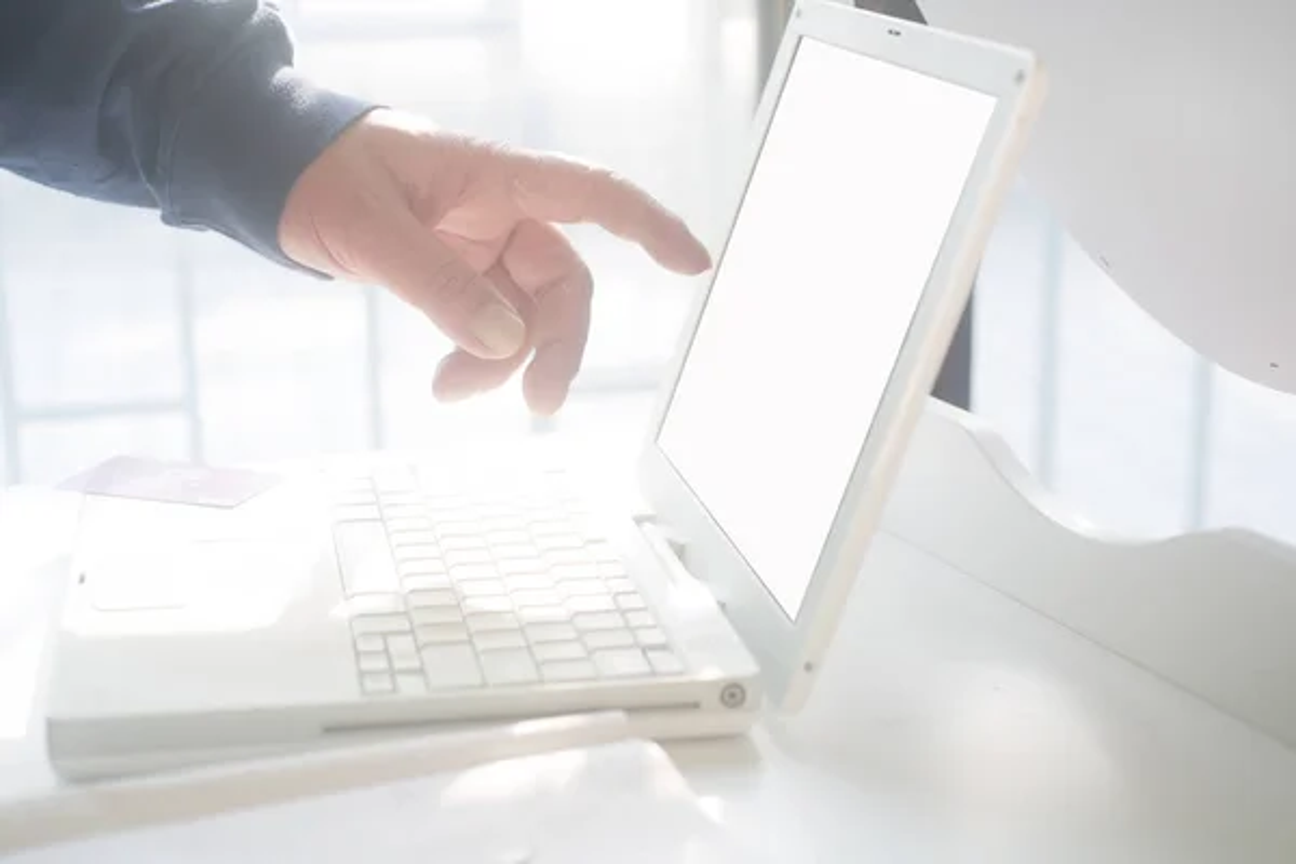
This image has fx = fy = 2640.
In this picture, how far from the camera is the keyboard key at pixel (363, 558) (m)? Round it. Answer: 0.93
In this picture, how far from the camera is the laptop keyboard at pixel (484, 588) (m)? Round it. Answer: 0.90
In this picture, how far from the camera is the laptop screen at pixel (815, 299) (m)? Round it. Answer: 0.90
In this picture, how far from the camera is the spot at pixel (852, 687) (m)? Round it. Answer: 0.89
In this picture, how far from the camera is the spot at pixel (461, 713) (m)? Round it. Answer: 0.82
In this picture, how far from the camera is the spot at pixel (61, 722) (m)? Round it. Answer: 0.80
